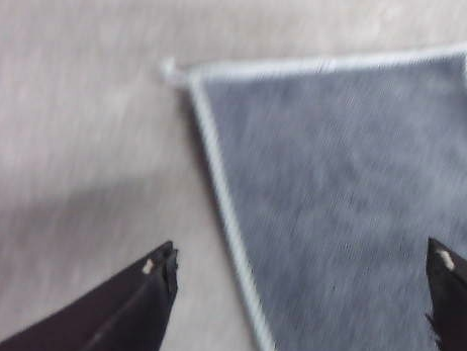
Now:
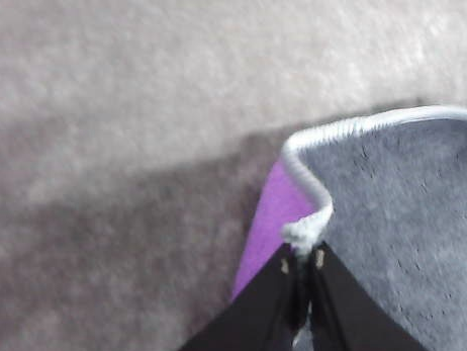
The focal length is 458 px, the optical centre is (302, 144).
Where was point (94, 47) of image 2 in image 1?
[166, 22]
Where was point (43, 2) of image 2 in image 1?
[143, 2]
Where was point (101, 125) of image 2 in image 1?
[171, 57]
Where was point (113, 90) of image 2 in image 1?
[176, 42]
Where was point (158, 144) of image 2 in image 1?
[199, 68]
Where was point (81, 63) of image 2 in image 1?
[160, 29]
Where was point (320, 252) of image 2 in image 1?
on the gripper
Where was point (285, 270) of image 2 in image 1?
on the gripper
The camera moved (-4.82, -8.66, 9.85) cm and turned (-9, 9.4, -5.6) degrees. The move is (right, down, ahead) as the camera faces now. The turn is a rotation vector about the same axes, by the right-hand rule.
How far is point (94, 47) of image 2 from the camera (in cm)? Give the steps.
Same point in image 1: (166, 22)
Lens distortion: small
Without the rotation = (166, 22) rotated by (9, -9.4, 5.6) degrees = (86, -89)
Parallax in y = -89 - 47 = -136 px
Pixels from centre = -89 - 144 = -233 px
Depth = (focal length × move down - pixels from centre × move ahead) / parallax = (458 × (-8.66) - (-233) × 9.85) / (-136) = (-3966.28 - (-2295.05)) / (-136) = -1671.23 / (-136) = 12.3 cm
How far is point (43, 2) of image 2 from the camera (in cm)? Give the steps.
Same point in image 1: (143, 2)
Lens distortion: small
Without the rotation = (143, 2) rotated by (9, -9.4, 5.6) degrees = (59, -118)
Parallax in y = -118 - 2 = -120 px
Pixels from centre = -118 - 144 = -262 px
Depth = (focal length × move down - pixels from centre × move ahead) / parallax = (458 × (-8.66) - (-262) × 9.85) / (-120) = (-3966.28 - (-2580.7)) / (-120) = -1385.58 / (-120) = 11.5 cm
